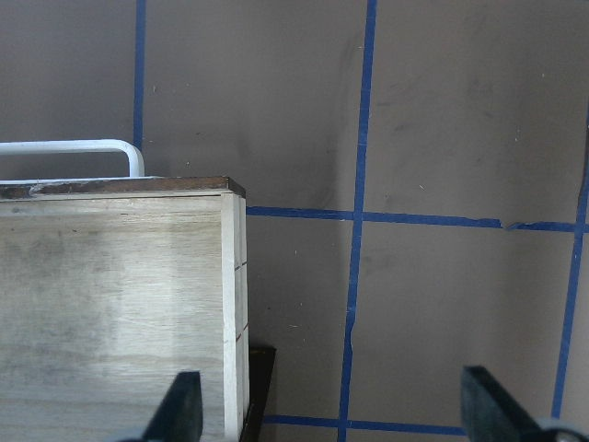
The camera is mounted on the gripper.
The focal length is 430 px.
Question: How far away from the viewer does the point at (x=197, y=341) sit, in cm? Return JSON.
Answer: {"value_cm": 36}

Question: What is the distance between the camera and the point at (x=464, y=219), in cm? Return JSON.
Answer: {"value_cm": 46}

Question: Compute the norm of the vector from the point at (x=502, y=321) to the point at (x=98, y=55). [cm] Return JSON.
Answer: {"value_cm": 53}

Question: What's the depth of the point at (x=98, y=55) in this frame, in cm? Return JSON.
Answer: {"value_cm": 46}

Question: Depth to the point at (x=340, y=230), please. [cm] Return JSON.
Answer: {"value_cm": 47}

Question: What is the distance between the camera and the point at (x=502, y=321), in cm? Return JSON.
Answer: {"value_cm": 47}

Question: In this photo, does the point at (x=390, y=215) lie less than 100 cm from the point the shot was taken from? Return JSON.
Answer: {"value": true}

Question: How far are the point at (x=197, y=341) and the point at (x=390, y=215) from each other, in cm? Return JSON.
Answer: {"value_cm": 24}

